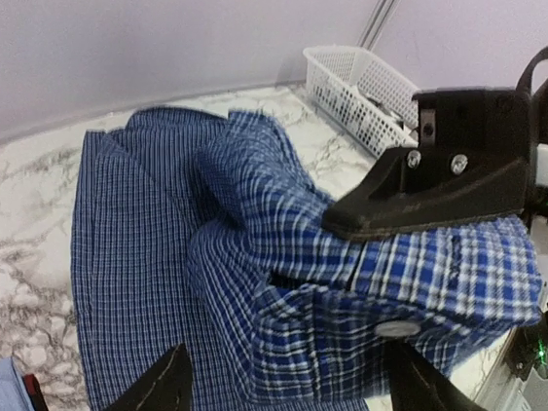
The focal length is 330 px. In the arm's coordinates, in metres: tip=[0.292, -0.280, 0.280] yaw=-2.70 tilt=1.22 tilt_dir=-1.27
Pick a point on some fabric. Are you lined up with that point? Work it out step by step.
Fabric: pixel (427, 275)
Where the gripper would land if lowered vertically: (279, 370)
Gap right in the picture ≈ 0.025 m
Gap up in the picture ≈ 0.015 m
Picture right, in the arm's axes = (cos(yaw), sin(yaw)) = (cos(-2.70), sin(-2.70)) = (-0.904, -0.427)
Picture up, in the arm's axes = (-sin(yaw), cos(yaw)) = (0.427, -0.904)
Move = gap right · picture right + gap up · picture up = 0.025 · (-0.904, -0.427) + 0.015 · (0.427, -0.904) = (-0.016, -0.024) m
New position = tip + move = (0.292, -0.280) + (-0.016, -0.024) = (0.276, -0.304) m
Length of the move = √((-0.016)² + (-0.024)²) = 0.029 m
Lined up (within 0.02 m)? 0.029 ≥ 0.02, so no
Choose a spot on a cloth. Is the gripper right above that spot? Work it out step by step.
Cloth: pixel (143, 197)
Where the gripper would land if lowered vertically: (279, 370)
Gap right in the picture ≈ -0.111 m
Gap up in the picture ≈ 0.244 m
Picture right, in the arm's axes = (cos(yaw), sin(yaw)) = (cos(-2.70), sin(-2.70)) = (-0.904, -0.427)
Picture up, in the arm's axes = (-sin(yaw), cos(yaw)) = (0.427, -0.904)
Move = gap right · picture right + gap up · picture up = -0.111 · (-0.904, -0.427) + 0.244 · (0.427, -0.904) = (0.205, -0.173) m
New position = tip + move = (0.292, -0.280) + (0.205, -0.173) = (0.497, -0.453) m
Length of the move = √(0.205² + (-0.173)²) = 0.268 m
Lined up (within 0.02 m)? 0.268 ≥ 0.02, so no
